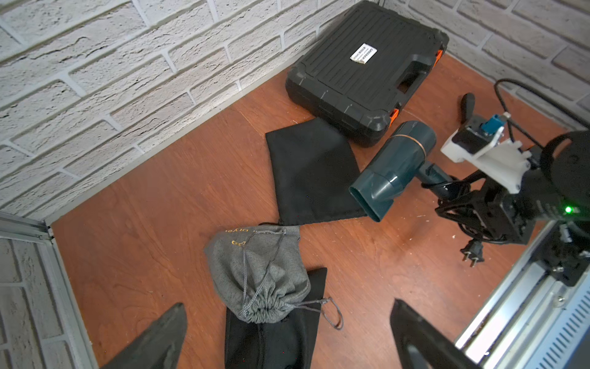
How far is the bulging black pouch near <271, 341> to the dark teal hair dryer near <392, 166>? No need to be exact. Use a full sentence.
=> As the crow flies, the bulging black pouch near <271, 341> to the dark teal hair dryer near <392, 166> is 32 centimetres.
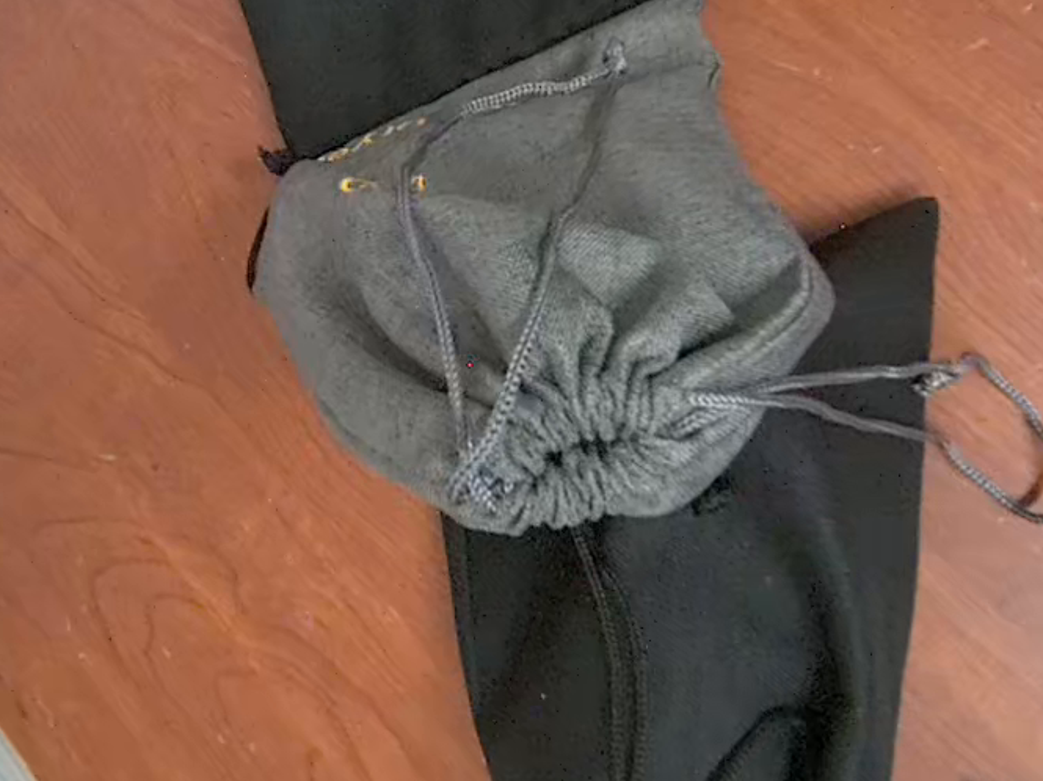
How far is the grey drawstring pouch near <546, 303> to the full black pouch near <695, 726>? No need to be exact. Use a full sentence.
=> As the crow flies, the grey drawstring pouch near <546, 303> to the full black pouch near <695, 726> is 13 centimetres.
